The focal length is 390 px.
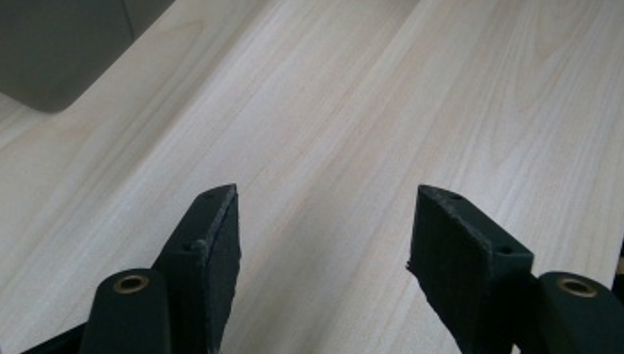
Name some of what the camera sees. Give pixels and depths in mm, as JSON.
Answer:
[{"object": "divided bin", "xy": [24, 36], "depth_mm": 134}]

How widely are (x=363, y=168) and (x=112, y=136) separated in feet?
0.382

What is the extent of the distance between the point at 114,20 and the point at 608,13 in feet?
0.955

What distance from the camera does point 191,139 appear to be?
177mm

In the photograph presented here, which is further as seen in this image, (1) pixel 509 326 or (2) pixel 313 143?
(2) pixel 313 143

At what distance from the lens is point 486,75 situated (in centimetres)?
22.0

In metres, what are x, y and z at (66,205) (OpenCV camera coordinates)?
(-0.103, 0.012, 0.156)

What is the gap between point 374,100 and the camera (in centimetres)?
20.1

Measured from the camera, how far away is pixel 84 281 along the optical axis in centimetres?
14.6

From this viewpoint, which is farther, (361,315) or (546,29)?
(546,29)

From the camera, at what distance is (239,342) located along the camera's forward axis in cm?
14.7

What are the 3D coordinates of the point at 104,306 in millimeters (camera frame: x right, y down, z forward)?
(-34, 21, 60)

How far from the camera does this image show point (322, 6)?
0.725 feet

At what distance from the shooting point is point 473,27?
0.233 m

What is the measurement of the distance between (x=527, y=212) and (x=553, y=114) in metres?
0.064

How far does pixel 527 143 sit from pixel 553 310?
0.544 feet

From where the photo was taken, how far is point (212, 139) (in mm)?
178
